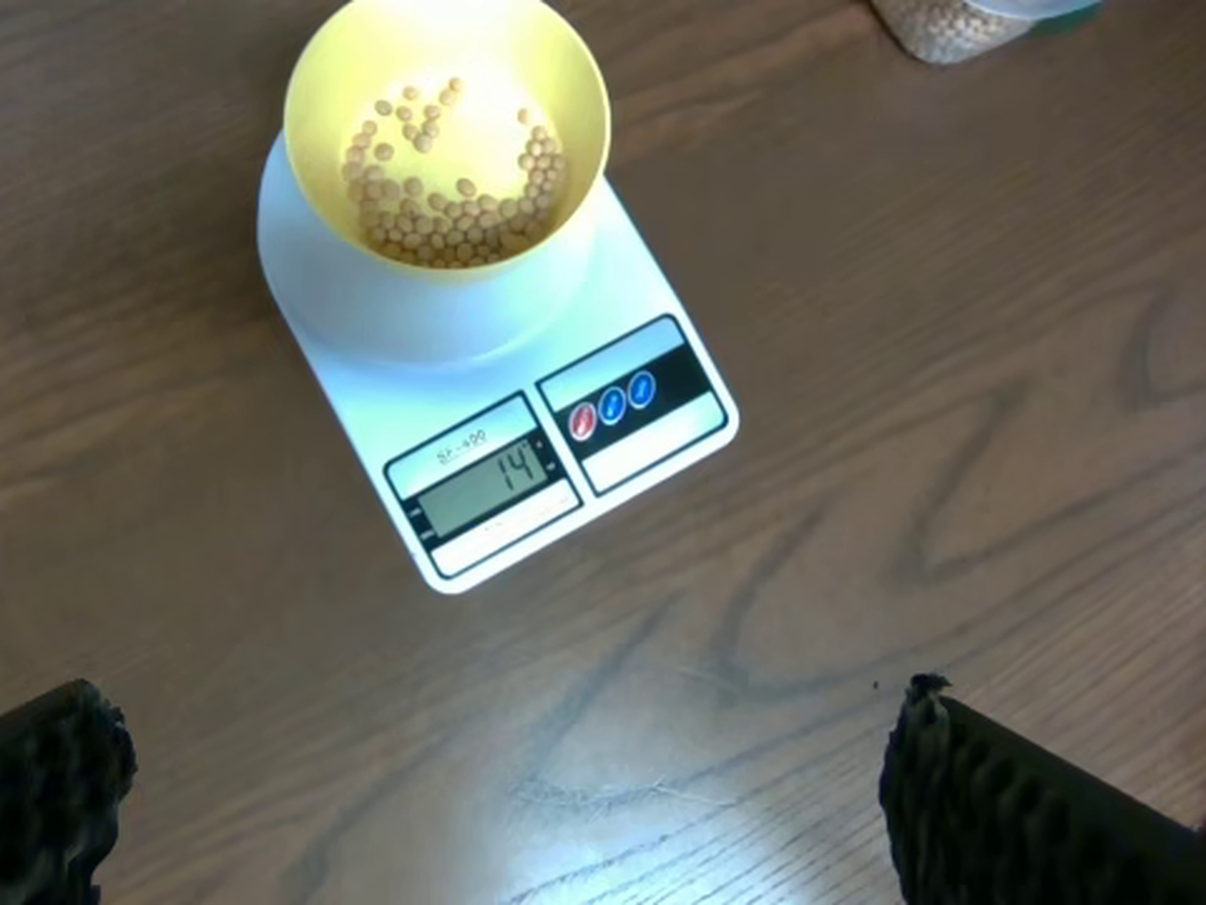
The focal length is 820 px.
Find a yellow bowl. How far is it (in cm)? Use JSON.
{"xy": [388, 46], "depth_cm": 32.4}
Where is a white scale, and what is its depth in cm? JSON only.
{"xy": [521, 418], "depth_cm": 34.4}
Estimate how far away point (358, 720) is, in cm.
34.2
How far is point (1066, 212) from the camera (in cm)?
38.7
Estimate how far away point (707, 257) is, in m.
0.38
